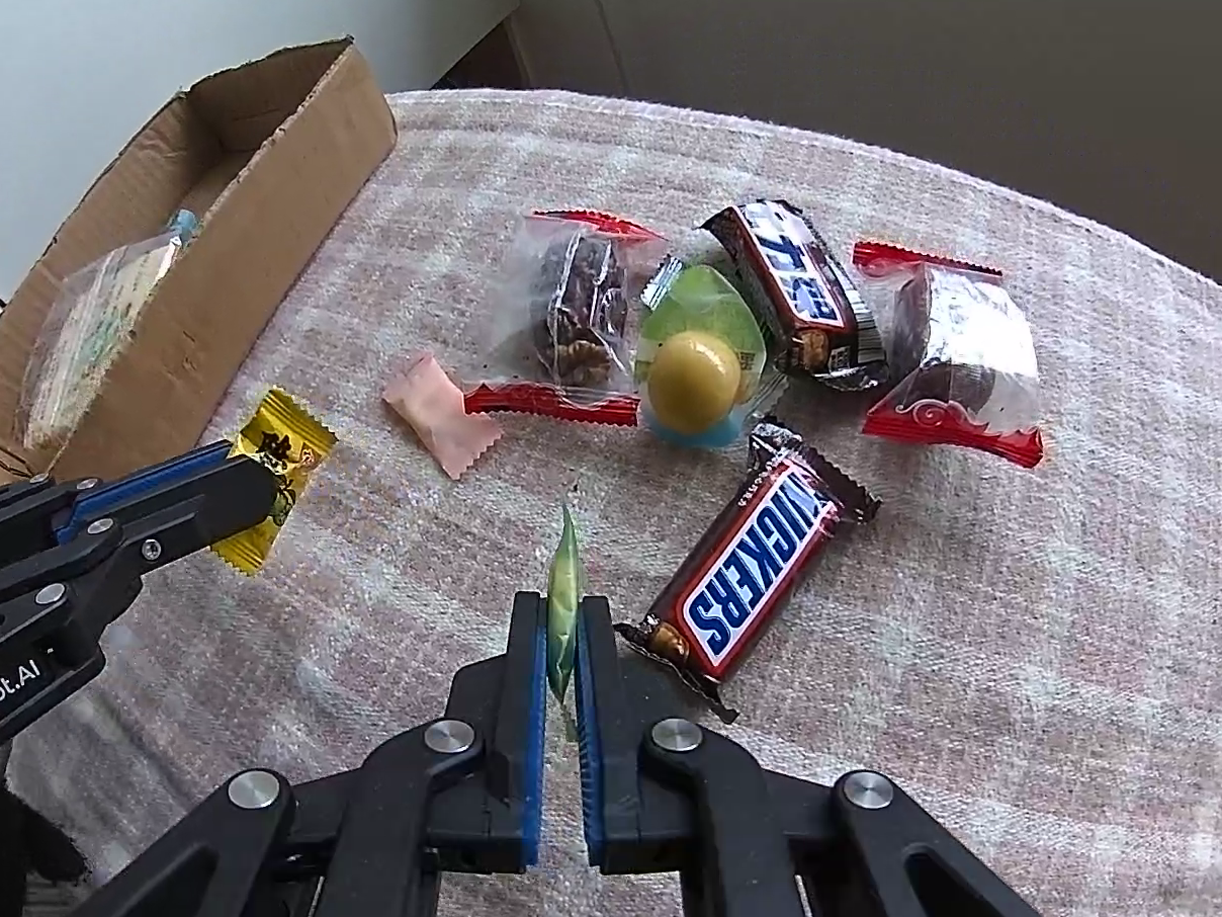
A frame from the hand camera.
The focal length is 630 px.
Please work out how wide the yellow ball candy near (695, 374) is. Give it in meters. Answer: Something like 0.025m.
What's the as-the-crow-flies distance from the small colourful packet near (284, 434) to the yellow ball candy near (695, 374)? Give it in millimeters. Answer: It comes to 112mm.
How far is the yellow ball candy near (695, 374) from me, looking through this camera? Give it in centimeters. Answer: About 16.4cm from the camera.
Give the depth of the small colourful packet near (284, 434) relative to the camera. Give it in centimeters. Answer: The depth is 15.8cm.
